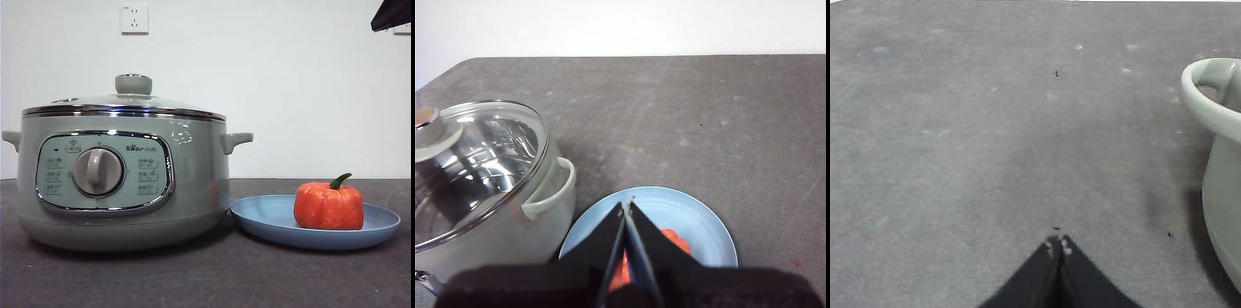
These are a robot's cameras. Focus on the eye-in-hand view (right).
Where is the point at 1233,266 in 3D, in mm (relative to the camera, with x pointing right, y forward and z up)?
(100, 234, -57)

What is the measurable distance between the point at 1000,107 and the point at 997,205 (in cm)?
14.2

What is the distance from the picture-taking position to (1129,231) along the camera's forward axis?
0.305m

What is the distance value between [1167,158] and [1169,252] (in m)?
0.105

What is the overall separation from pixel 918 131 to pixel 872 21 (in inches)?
12.73

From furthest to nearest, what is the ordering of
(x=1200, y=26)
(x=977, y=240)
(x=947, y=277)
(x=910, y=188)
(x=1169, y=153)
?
(x=1200, y=26)
(x=1169, y=153)
(x=910, y=188)
(x=977, y=240)
(x=947, y=277)

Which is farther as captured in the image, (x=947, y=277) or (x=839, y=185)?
(x=839, y=185)

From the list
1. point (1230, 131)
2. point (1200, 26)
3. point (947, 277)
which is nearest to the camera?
point (1230, 131)

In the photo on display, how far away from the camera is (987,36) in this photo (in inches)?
23.80

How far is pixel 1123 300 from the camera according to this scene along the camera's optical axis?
92 mm

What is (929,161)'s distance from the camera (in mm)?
375

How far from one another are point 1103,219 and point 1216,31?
1.332 feet

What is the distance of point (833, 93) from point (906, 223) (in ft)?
0.733

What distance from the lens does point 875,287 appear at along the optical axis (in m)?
0.273

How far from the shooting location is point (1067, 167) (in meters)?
0.367

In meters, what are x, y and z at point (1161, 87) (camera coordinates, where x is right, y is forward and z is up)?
(0.130, 0.479, 0.069)

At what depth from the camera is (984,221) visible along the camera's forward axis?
31.6 centimetres

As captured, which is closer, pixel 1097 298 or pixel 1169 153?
pixel 1097 298

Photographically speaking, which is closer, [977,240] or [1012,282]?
[1012,282]

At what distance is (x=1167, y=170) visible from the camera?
0.360 meters

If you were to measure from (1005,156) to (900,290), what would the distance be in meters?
0.144

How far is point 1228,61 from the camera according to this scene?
230 millimetres

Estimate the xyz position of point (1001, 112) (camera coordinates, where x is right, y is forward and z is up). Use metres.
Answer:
(-0.032, 0.440, 0.038)
